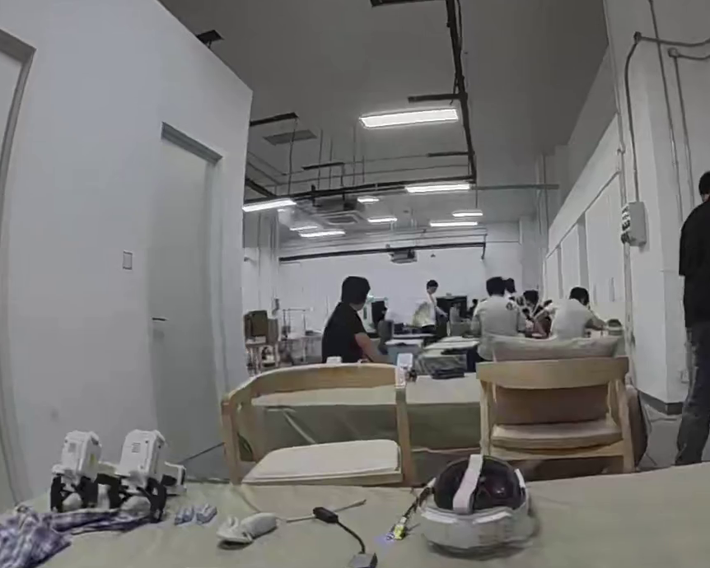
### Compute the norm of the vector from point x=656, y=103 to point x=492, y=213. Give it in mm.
I'd say 3784mm.

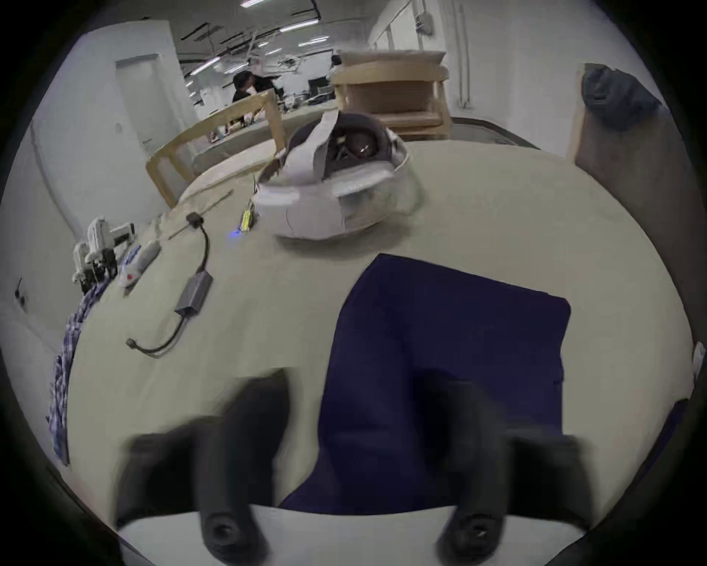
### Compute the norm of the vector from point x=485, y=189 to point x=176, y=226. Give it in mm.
I'd say 627mm.

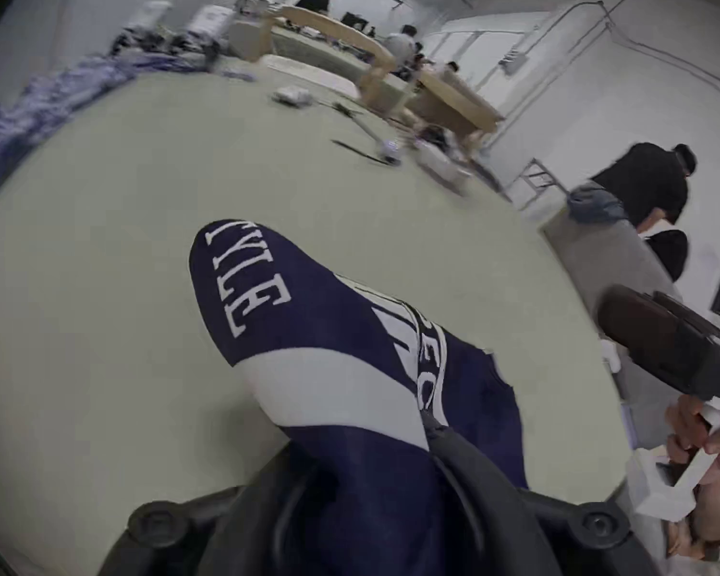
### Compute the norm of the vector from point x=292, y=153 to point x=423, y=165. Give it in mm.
I'd say 399mm.

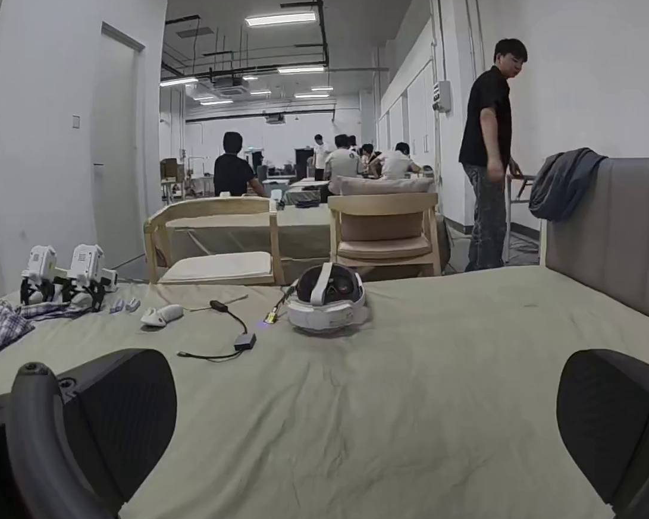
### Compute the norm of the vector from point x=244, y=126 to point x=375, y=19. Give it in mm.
I'd say 3768mm.

